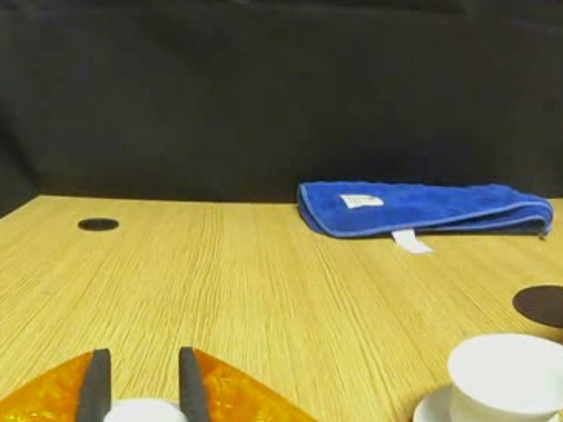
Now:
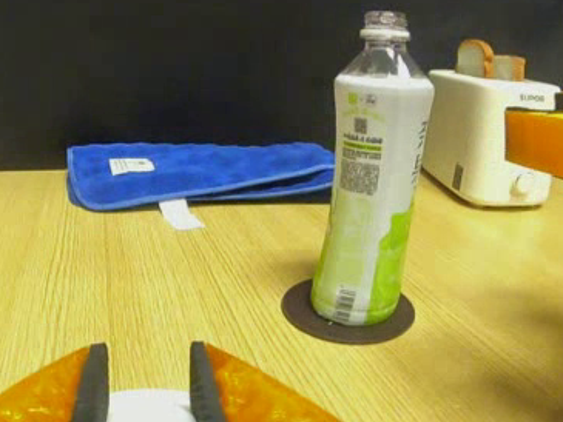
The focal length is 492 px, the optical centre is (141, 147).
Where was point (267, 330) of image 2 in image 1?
[508, 328]
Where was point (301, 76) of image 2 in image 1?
[499, 125]
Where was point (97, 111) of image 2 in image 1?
[324, 152]
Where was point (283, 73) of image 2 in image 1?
[484, 122]
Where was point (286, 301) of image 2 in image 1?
[519, 313]
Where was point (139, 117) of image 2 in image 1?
[360, 159]
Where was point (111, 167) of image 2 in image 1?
[345, 201]
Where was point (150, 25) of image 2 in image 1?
[380, 76]
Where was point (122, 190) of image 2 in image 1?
[361, 220]
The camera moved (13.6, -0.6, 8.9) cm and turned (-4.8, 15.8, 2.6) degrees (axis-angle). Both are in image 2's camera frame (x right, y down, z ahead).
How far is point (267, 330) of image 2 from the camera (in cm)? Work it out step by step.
Match in image 1: (508, 328)
Lens distortion: too large to triangulate
Depth by eye ≈ 30.3 cm
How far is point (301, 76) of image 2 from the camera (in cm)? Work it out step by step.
Match in image 1: (499, 125)
Lens distortion: too large to triangulate
Depth by eye ≈ 62.9 cm
